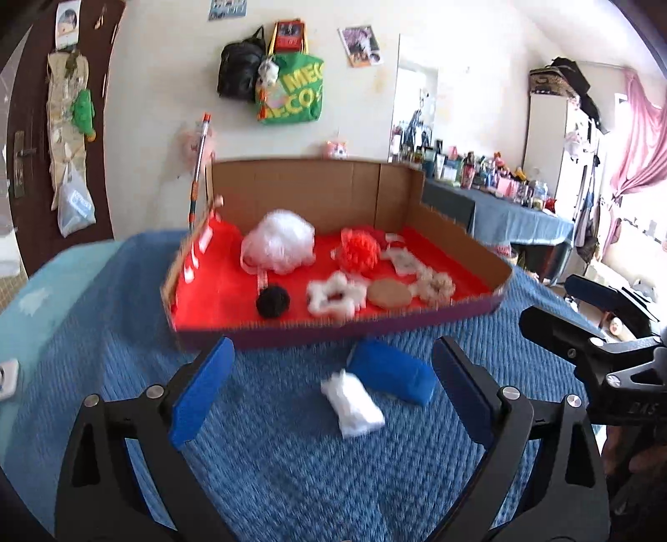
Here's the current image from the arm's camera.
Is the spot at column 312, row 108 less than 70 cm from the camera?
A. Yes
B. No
B
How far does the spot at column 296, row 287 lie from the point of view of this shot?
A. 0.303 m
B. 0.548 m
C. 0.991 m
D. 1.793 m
A
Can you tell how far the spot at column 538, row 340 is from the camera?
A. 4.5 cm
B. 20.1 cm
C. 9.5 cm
C
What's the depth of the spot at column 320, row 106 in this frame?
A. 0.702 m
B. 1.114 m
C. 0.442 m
B
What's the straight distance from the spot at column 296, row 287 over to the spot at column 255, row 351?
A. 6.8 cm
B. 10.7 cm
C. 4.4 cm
B
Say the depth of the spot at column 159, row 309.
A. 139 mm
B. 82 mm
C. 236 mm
C
